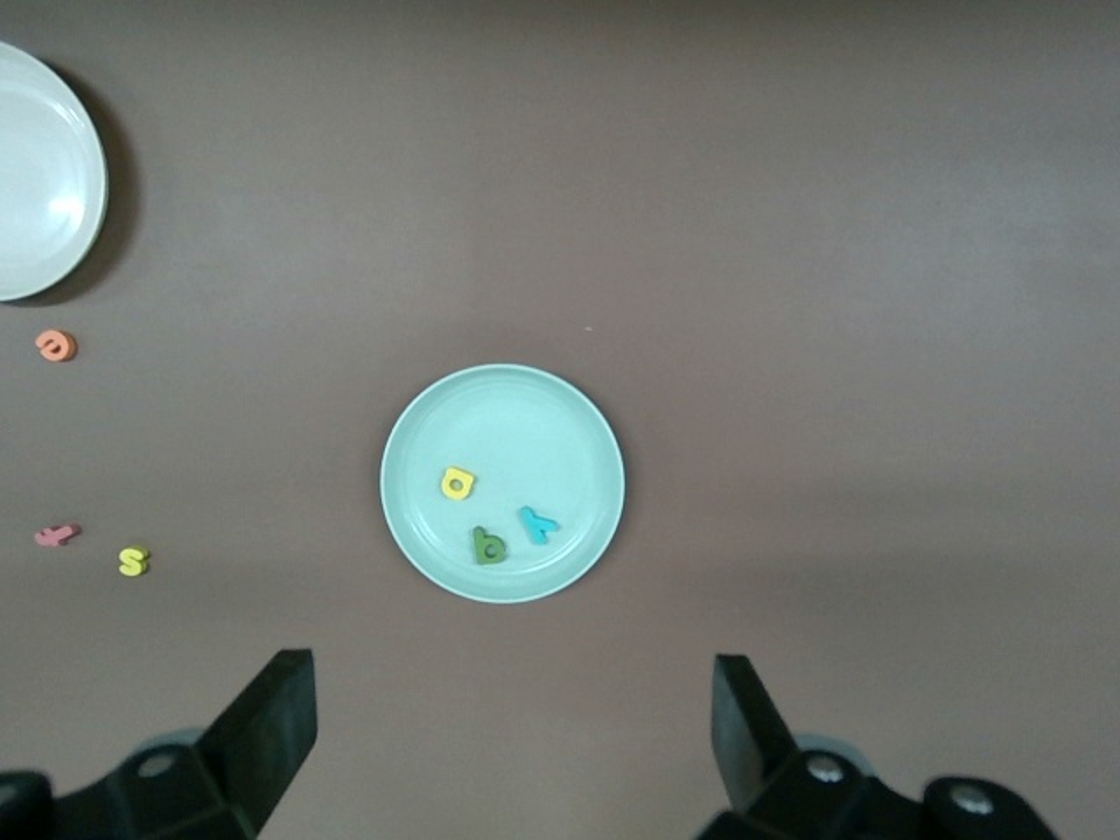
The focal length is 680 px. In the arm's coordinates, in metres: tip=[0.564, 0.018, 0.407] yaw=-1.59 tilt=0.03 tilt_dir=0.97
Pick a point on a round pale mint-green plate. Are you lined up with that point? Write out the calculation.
Round pale mint-green plate: at (534, 441)
Going straight down, the gripper lands at: (560, 447)
Offset right in the image ≈ -0.022 m
Offset up in the image ≈ 0.004 m
Image right, in the arm's axes = (cos(yaw), sin(yaw)) = (cos(-1.59), sin(-1.59)) = (-0.019, -1.000)
Image up, in the arm's axes = (-sin(yaw), cos(yaw)) = (1.000, -0.019)
Move = offset right × image right + offset up × image up = -0.022 × (-0.019, -1.000) + 0.004 × (1.000, -0.019) = (0.004, 0.022) m
Goal = tip + move = (0.564, 0.018) + (0.004, 0.022) = (0.568, 0.040) m
Distance to move = √(0.004² + 0.022²) = 0.022 m
Lined up (within 0.02 m)? 0.022 ≥ 0.02, so no
